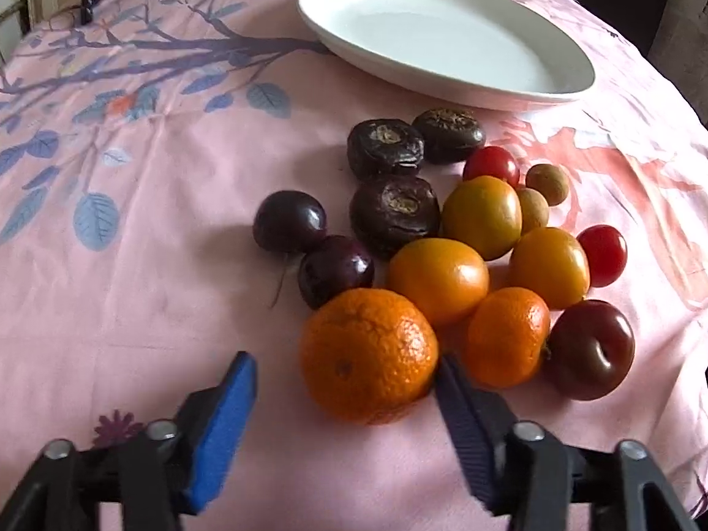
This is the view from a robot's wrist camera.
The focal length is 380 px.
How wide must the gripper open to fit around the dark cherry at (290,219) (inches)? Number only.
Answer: 1.2
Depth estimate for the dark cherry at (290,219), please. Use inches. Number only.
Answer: 5.9
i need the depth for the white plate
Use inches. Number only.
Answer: 11.0
